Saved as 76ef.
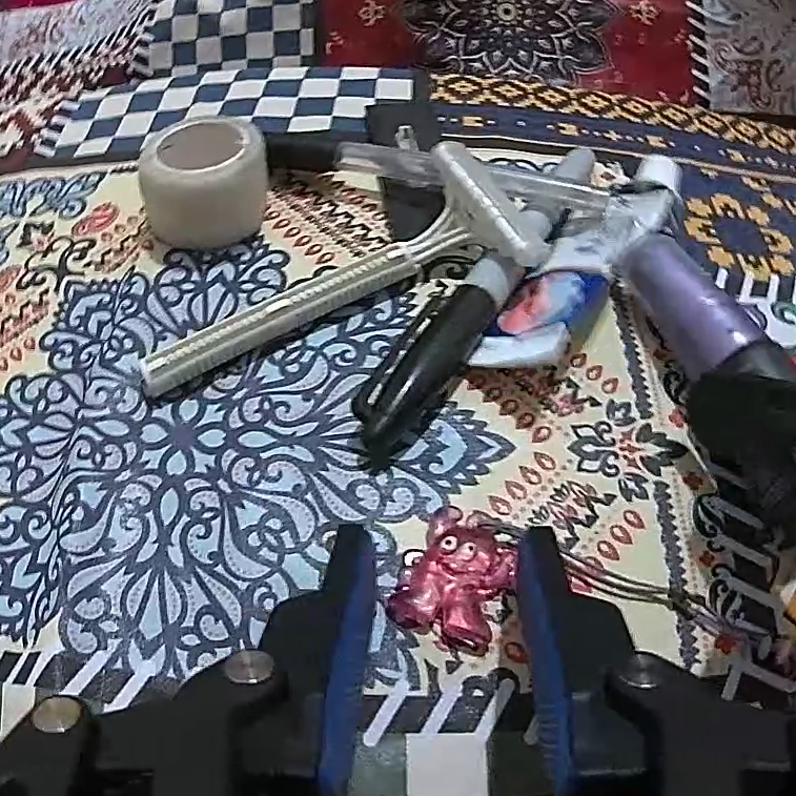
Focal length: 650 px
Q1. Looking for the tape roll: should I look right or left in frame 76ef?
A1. left

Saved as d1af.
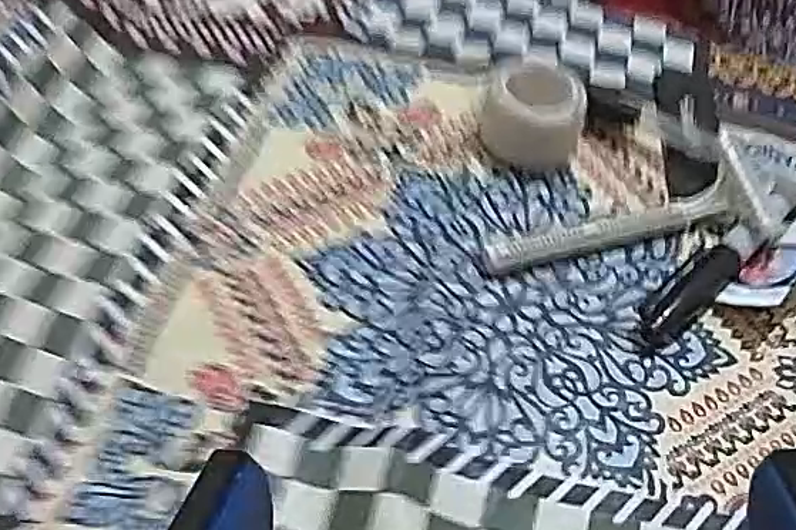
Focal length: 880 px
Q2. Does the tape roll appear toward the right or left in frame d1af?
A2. right

